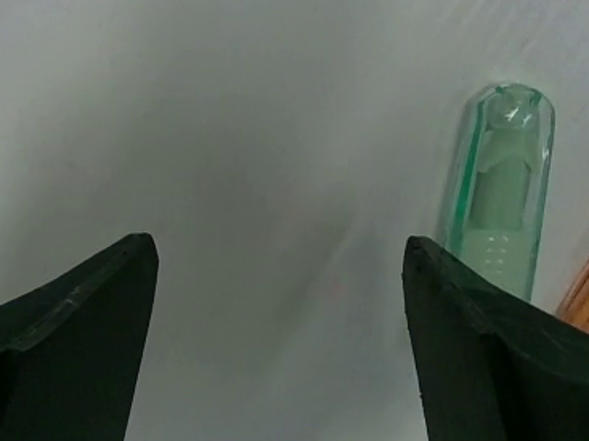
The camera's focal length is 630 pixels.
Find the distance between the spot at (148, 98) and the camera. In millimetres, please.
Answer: Approx. 162 millimetres
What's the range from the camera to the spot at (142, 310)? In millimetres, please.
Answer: Approx. 142 millimetres
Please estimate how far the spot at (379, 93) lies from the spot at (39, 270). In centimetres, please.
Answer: Approx. 10.9 centimetres
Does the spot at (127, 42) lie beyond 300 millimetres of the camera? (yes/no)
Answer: No
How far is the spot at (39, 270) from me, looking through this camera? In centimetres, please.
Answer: Approx. 18.2 centimetres
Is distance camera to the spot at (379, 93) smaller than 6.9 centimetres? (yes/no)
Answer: No
